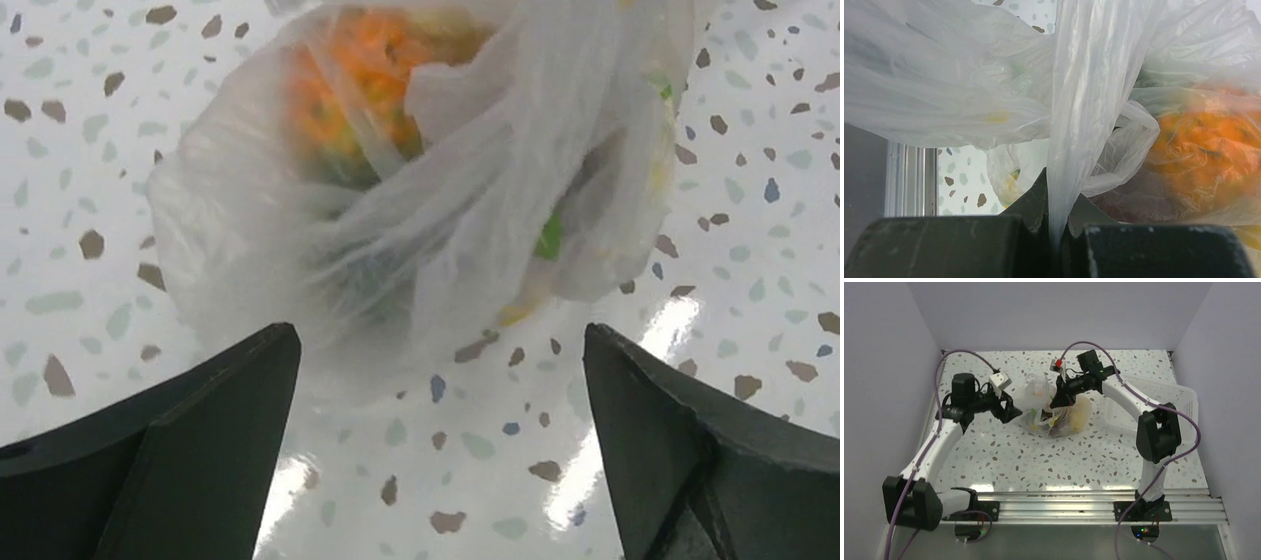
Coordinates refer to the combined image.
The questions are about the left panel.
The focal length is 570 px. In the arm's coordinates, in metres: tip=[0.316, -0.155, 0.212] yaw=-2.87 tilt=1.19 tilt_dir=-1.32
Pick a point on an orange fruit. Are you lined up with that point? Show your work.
Orange fruit: at (360, 83)
Going straight down, the gripper lands at: (434, 397)
Error right in the image: about -0.042 m
Error up in the image: about 0.143 m
Image right, in the arm's axes = (cos(yaw), sin(yaw)) = (cos(-2.87), sin(-2.87)) = (-0.963, -0.268)
Image up, in the arm's axes = (-sin(yaw), cos(yaw)) = (0.268, -0.963)
Move = error right * image right + error up * image up = -0.042 * (-0.963, -0.268) + 0.143 * (0.268, -0.963) = (0.079, -0.126) m
Goal = tip + move = (0.316, -0.155) + (0.079, -0.126) = (0.395, -0.281) m
Length of the move = sqrt(0.079^2 + (-0.126)^2) = 0.149 m
Lined up (within 0.02 m)? 0.149 >= 0.02, so no
